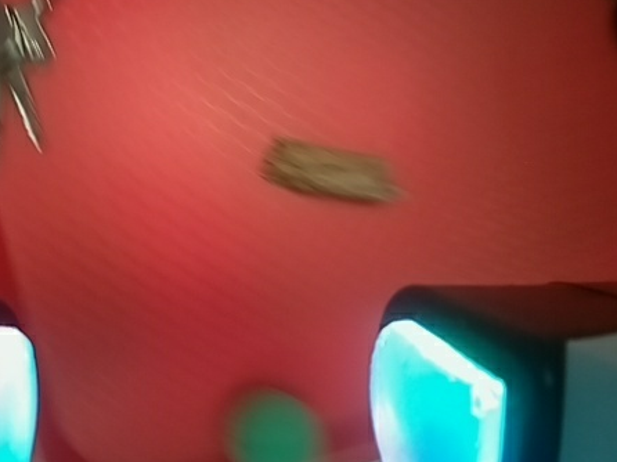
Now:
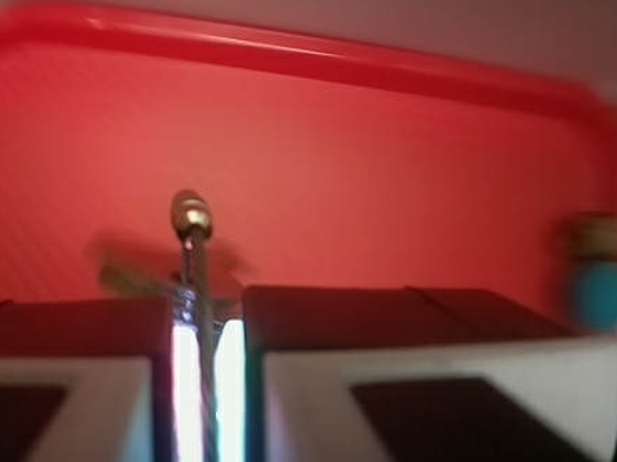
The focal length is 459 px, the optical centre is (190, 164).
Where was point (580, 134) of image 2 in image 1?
out of view
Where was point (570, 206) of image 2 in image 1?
out of view
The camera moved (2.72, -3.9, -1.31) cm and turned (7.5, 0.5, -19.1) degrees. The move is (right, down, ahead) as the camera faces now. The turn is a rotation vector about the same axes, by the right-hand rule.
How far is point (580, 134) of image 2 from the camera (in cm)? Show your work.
Same point in image 1: out of view, so can't triangulate
Estimated depth: about 26.3 cm
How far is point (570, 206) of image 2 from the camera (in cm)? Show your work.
Same point in image 1: out of view, so can't triangulate
Estimated depth: about 25.9 cm
